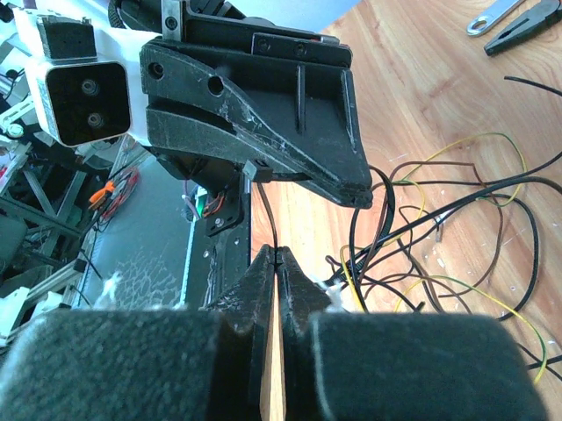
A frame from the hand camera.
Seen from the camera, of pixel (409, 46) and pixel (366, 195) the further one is pixel (409, 46).
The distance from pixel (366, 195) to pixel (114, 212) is 0.842 m.
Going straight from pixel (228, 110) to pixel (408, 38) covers 0.424 m.
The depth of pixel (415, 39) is 0.455 m.
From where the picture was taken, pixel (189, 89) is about 0.151 m away.
